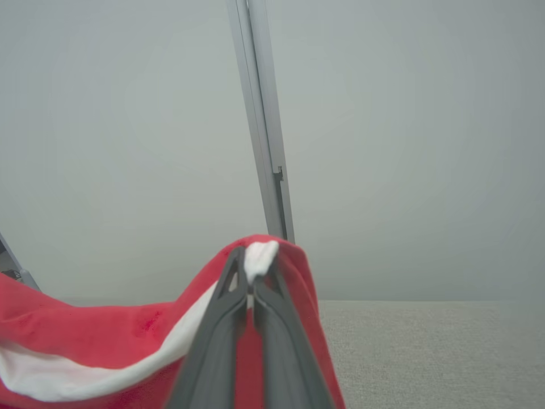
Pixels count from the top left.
Query: Point (445, 92) and point (333, 292): which is further from the camera?
(a) point (333, 292)
(b) point (445, 92)
Result: (a) point (333, 292)
Query: Which is the closer of the two, point (91, 270) or point (171, 195)?
(a) point (171, 195)
(b) point (91, 270)
Result: (a) point (171, 195)
Query: Which of point (491, 357) and point (21, 269) is at the front, depth-wise?
(a) point (21, 269)
(b) point (491, 357)
Result: (b) point (491, 357)
Query: How far apart are point (133, 83) and point (21, 269) in real space, point to point?
(a) 860 millimetres
(b) 2598 millimetres
(c) 1495 millimetres
(d) 495 millimetres
Result: (a) 860 millimetres
